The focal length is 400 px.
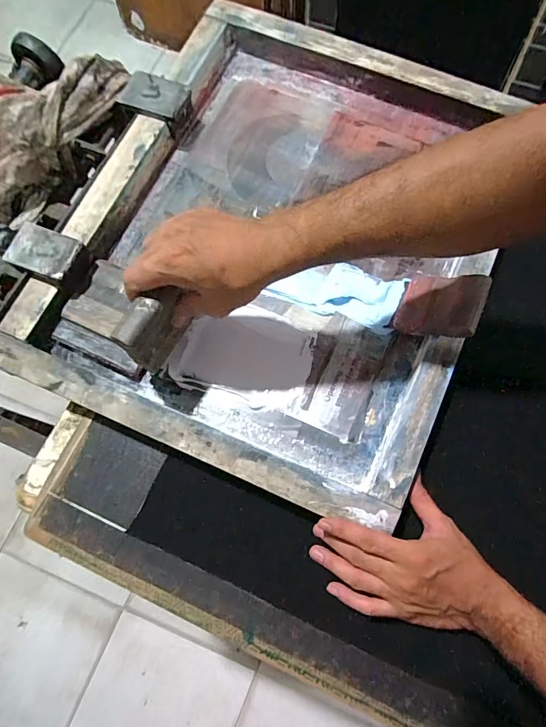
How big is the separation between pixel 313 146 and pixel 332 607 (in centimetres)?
56.0

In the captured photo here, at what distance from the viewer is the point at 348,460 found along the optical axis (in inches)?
16.31

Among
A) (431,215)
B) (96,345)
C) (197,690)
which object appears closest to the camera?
(431,215)

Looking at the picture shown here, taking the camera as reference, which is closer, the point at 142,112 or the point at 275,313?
the point at 275,313

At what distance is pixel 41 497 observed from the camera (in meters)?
0.434

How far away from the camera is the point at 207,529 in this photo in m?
0.411

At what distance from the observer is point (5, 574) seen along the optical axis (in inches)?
43.94

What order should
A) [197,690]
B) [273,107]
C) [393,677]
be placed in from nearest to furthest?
[393,677] < [273,107] < [197,690]

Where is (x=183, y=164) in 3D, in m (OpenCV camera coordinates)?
(-0.110, -0.249, 0.574)

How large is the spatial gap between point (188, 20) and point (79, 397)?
197.4 centimetres

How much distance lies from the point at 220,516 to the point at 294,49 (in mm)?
611

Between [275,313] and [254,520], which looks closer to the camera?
[254,520]

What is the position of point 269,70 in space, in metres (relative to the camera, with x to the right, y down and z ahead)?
(0.002, -0.396, 0.619)

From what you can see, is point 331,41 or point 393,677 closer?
point 393,677

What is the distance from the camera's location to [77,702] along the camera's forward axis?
3.226ft

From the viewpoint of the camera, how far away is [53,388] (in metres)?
0.445

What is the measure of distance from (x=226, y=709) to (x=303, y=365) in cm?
103.6

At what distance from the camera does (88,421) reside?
459 millimetres

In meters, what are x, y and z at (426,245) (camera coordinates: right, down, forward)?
(0.123, -0.088, 0.318)

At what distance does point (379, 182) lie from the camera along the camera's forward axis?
310 millimetres

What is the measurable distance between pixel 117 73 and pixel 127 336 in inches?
16.48

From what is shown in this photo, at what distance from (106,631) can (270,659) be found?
0.922 meters

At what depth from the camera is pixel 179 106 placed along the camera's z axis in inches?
21.74
